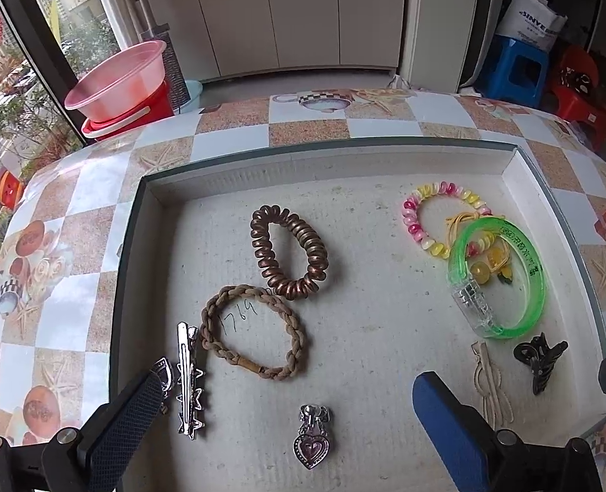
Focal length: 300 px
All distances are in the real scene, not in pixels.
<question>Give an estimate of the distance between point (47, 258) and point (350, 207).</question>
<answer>The distance separating point (47, 258) and point (350, 207) is roughly 26.8 centimeters.</answer>
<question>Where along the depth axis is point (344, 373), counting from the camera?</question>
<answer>Looking through the camera, point (344, 373) is about 14.6 centimeters away.</answer>
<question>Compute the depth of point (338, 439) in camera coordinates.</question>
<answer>In this image, the depth of point (338, 439) is roughly 12.9 centimeters.</answer>
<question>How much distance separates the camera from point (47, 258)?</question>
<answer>Relative to the camera, point (47, 258) sits at a depth of 20.3 centimeters.</answer>
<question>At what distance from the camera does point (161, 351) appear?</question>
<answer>Point (161, 351) has a depth from the camera of 15.5 centimeters.</answer>
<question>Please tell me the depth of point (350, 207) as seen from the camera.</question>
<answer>Point (350, 207) has a depth from the camera of 20.0 centimeters.</answer>
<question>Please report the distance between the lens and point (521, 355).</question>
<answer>In camera coordinates, point (521, 355) has a depth of 13.7 centimeters.</answer>
